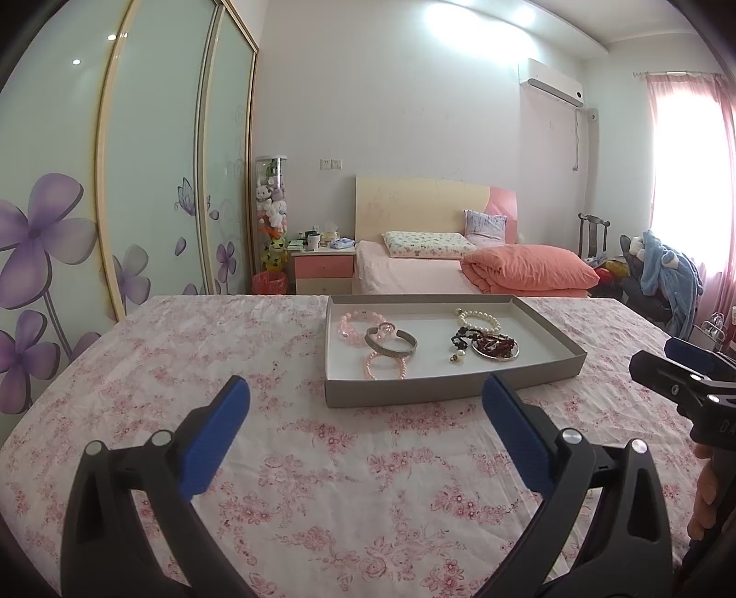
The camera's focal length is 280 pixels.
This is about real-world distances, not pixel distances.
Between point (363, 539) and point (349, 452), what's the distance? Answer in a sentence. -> A straight line from point (363, 539) to point (349, 452) would be 0.08 metres long.
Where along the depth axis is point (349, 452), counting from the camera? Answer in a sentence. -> Relative to the camera, point (349, 452) sits at a depth of 0.21 metres.
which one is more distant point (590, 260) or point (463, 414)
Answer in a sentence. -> Between point (590, 260) and point (463, 414), the one lying at greater depth is point (590, 260).
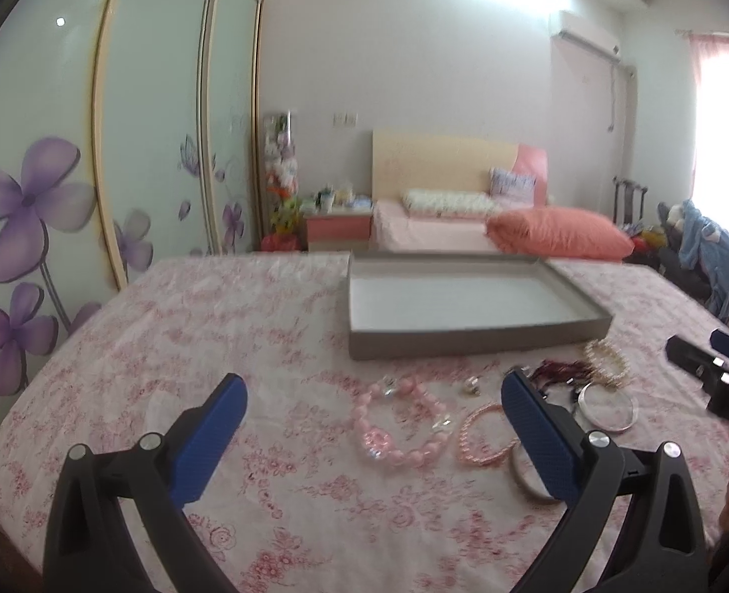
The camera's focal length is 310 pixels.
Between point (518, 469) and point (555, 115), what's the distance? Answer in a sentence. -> A straight line from point (518, 469) to point (555, 115) would be 2.93 metres long.
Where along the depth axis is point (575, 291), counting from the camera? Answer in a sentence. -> Relative to the camera, point (575, 291) sits at a depth of 0.37 metres.
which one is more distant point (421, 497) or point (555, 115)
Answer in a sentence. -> Between point (421, 497) and point (555, 115), the one lying at greater depth is point (555, 115).
